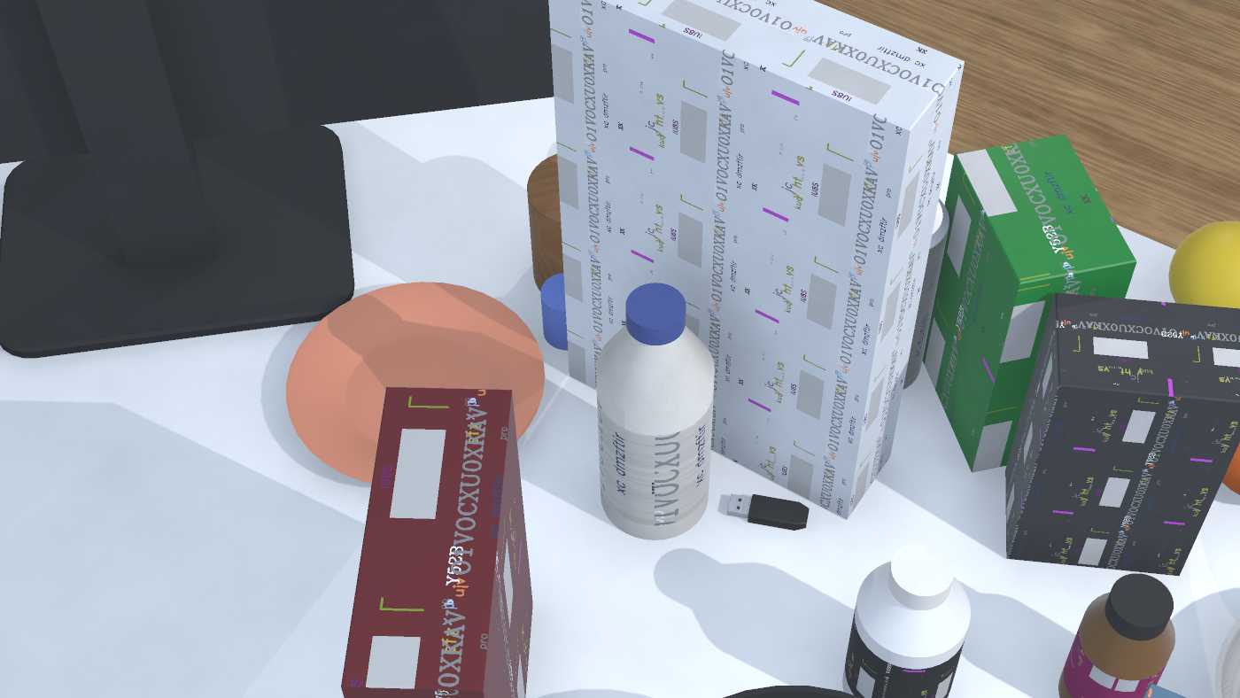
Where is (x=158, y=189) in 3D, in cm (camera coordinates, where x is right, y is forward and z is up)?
(-27.5, 105.3, 9.5)

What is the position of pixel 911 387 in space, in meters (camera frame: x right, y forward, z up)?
(0.174, 1.051, -0.023)

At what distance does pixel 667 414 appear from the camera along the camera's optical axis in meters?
0.895

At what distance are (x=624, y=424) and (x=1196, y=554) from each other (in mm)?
332

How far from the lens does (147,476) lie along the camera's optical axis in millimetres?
1017

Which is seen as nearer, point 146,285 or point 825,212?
point 825,212

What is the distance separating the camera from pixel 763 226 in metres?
0.856

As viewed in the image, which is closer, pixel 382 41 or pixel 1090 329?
pixel 1090 329

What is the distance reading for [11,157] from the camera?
1049 mm

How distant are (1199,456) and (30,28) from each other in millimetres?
666

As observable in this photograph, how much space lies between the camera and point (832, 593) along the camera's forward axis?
963 millimetres

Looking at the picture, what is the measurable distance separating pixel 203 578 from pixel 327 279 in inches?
8.46

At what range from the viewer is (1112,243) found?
0.897 metres

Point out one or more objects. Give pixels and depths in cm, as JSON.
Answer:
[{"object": "bottle", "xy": [908, 627], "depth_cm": 84.4}, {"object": "USB stick", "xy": [769, 511], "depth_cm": 98.8}]

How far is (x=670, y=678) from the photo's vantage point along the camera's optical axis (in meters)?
0.932

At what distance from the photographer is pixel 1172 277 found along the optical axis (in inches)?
41.61

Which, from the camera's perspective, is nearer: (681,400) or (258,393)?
(681,400)

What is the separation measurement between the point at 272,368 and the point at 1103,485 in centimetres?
48.8
